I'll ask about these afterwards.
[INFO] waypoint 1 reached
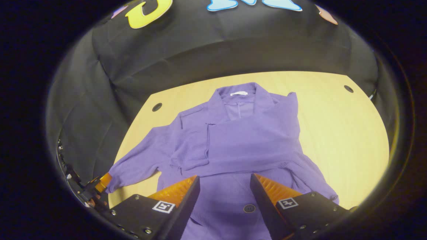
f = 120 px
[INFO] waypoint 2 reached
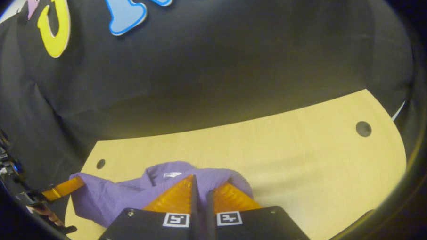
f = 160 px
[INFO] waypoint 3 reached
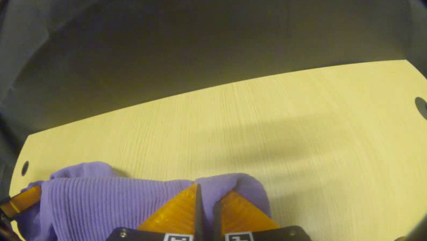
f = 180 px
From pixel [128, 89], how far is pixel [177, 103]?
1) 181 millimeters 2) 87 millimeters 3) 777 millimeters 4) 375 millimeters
2)
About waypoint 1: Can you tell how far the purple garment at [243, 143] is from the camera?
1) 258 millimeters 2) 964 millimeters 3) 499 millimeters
1)
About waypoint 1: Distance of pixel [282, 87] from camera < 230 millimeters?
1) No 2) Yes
1)
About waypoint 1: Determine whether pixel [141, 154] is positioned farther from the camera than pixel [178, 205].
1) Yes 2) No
1)
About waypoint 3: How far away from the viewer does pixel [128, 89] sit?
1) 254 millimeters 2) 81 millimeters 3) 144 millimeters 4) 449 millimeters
1)
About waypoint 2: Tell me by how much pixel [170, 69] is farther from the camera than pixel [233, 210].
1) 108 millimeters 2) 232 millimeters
2)
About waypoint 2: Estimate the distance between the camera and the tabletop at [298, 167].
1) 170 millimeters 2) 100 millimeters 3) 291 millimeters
3)
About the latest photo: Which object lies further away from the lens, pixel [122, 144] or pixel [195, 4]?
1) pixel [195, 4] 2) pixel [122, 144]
2)
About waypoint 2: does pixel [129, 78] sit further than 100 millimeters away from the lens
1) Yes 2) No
1)
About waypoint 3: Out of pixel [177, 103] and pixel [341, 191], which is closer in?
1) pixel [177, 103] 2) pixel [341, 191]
2)
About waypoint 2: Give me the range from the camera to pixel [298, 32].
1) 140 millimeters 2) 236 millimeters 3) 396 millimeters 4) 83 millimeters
2)
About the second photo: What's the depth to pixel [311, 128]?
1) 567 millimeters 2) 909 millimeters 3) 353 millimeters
3)
